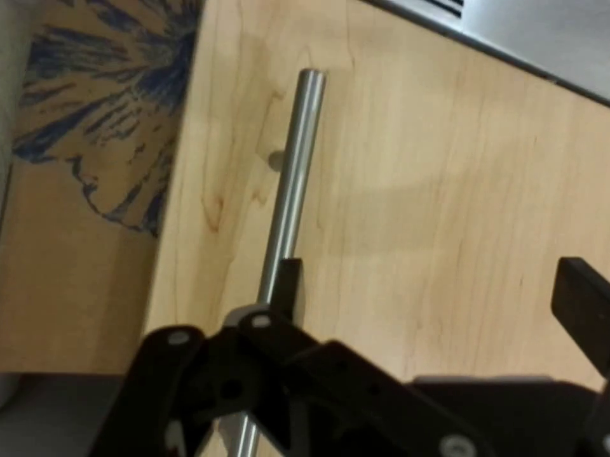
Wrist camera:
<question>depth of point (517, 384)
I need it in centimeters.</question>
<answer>9.2 cm.</answer>
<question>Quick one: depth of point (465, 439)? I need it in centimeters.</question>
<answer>6.9 cm.</answer>
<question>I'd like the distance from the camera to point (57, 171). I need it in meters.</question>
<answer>0.210 m.</answer>
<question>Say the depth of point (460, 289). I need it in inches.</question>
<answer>10.5 in.</answer>
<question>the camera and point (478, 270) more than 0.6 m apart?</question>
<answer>Nope.</answer>
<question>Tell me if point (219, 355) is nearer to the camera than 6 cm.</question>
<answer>Nope.</answer>
